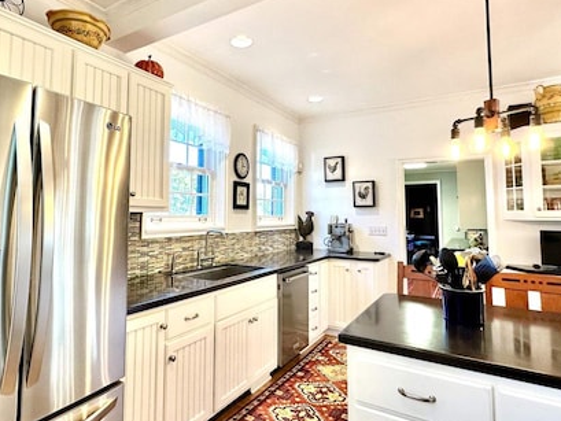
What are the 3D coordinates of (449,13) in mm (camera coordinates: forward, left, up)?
(2616, -1104, 1330)

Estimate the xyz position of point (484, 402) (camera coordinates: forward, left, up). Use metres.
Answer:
(1.31, -0.62, -0.60)

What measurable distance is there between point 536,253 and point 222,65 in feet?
12.0

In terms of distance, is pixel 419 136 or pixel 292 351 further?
pixel 419 136

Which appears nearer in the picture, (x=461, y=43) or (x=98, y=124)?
(x=98, y=124)

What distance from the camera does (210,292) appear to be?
2.31m

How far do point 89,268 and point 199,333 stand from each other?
1092mm

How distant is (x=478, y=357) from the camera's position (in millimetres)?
1353

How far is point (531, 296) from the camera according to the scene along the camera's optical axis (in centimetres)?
236

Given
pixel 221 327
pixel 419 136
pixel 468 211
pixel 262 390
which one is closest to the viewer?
pixel 221 327

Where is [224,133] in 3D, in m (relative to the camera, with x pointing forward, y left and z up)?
(3.54, 0.56, 0.75)

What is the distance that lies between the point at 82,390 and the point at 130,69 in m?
1.67

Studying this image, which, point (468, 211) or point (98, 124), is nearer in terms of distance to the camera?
point (98, 124)

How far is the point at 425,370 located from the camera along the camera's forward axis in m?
1.40

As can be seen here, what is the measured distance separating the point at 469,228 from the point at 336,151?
3095 mm

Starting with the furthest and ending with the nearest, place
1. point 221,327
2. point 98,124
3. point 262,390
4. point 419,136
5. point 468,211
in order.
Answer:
point 468,211 > point 419,136 > point 262,390 > point 221,327 > point 98,124

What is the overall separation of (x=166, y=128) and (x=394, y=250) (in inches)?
129

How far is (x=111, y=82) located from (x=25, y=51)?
19.1 inches

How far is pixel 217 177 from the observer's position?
3.50 m

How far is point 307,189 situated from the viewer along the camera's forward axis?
5.26 meters

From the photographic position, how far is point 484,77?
394cm

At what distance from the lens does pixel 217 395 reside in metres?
2.43

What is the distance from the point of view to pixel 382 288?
4435 millimetres
